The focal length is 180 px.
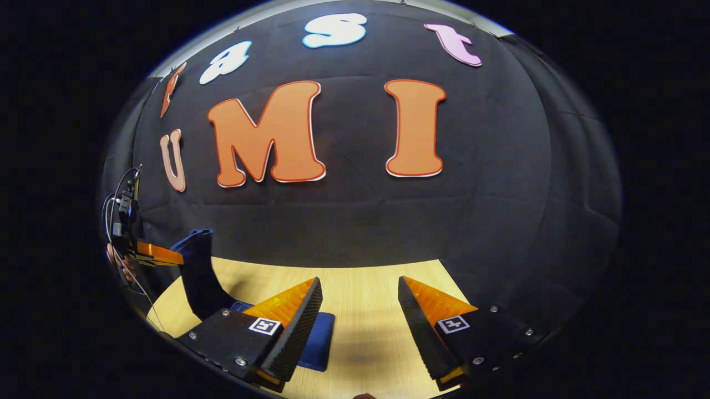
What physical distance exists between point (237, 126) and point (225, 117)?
0.218 feet

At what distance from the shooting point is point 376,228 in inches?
22.79

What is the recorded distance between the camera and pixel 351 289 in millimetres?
553

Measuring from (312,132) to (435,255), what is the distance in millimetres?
676

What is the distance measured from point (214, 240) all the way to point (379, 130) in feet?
2.839

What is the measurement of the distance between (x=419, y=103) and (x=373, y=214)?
39.7 centimetres

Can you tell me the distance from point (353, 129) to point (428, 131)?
206 mm

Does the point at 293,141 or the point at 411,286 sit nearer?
the point at 411,286

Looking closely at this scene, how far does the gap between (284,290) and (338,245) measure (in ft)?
0.930

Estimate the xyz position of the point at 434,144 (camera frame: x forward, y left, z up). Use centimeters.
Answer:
(43.9, -21.9, 18.7)

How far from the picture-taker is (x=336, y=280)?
0.606 metres

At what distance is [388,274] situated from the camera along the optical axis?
2.044ft

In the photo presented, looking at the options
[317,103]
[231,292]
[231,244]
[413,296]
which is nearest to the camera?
[413,296]

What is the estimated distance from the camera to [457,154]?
0.452 metres

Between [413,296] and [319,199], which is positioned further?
[319,199]

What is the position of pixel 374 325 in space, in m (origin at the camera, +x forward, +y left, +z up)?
(0.390, -0.052, -0.386)

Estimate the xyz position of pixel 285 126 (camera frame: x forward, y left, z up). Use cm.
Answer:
(41.0, 18.9, 23.5)

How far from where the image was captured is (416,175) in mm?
487

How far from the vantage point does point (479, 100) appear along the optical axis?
357 millimetres

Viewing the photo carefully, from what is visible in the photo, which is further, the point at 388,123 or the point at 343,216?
the point at 343,216

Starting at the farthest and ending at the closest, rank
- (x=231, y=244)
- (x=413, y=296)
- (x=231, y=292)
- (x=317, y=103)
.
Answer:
(x=231, y=244) → (x=231, y=292) → (x=317, y=103) → (x=413, y=296)

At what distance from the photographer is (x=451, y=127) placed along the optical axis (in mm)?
411

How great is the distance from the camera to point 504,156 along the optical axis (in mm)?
438
